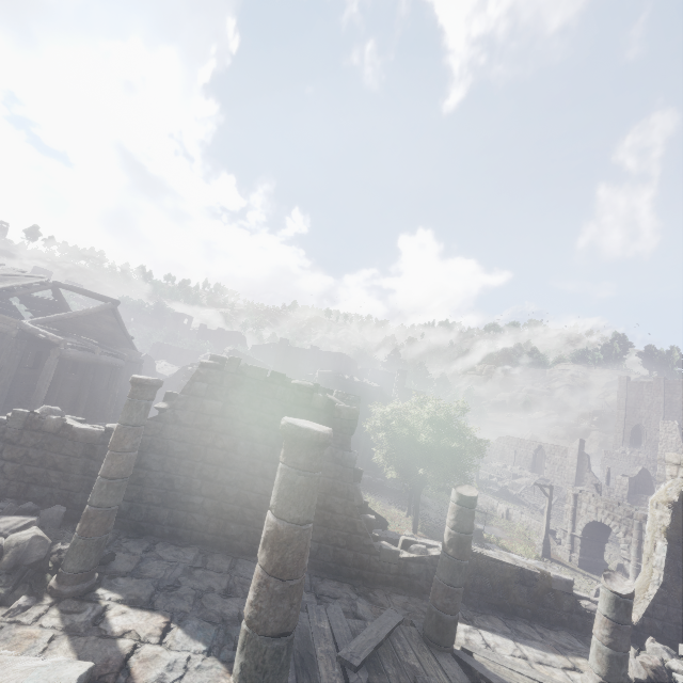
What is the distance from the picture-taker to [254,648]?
127 inches

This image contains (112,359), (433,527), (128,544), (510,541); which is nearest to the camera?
(128,544)

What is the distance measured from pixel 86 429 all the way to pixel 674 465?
17.9 metres

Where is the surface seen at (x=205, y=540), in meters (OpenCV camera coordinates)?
(-3.53, 5.16, 8.85)

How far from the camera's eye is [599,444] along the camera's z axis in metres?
73.6

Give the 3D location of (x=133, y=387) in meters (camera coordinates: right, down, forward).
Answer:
(-4.17, 0.93, 6.86)

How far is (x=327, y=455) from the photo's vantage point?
376 inches

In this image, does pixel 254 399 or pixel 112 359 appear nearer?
pixel 254 399

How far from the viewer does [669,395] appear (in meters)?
53.1

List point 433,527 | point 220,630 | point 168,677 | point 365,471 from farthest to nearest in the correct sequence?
1. point 365,471
2. point 433,527
3. point 220,630
4. point 168,677

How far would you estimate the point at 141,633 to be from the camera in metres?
5.52

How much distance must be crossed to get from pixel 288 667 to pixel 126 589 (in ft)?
16.5

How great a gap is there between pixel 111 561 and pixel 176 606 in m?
2.09

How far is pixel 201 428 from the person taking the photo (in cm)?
933

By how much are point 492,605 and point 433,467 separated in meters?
9.46

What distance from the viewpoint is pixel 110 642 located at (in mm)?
5203

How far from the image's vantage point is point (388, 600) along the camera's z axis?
8.53m

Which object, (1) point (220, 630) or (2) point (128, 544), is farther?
(2) point (128, 544)

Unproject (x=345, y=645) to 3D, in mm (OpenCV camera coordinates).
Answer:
(67, 5428, 6105)

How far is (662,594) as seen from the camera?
9.80 meters

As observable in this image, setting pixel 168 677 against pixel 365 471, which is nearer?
pixel 168 677

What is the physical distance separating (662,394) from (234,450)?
69504 millimetres

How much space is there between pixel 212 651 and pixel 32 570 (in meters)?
3.55
